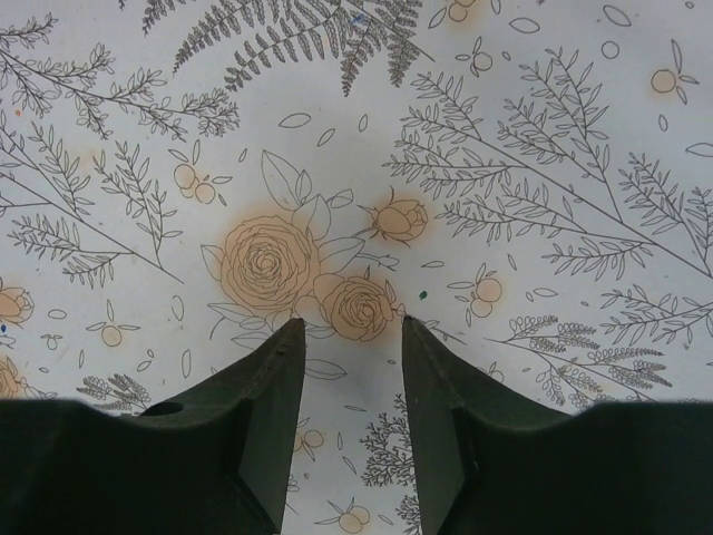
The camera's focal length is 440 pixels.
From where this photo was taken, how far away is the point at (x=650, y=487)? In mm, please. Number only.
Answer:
30
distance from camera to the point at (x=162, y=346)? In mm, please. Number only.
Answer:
187
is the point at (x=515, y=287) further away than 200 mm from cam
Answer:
no
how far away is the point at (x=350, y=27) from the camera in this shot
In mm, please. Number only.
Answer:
161
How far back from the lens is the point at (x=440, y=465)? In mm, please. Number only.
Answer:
80
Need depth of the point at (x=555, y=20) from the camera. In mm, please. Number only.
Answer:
155
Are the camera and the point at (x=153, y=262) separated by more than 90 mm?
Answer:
yes
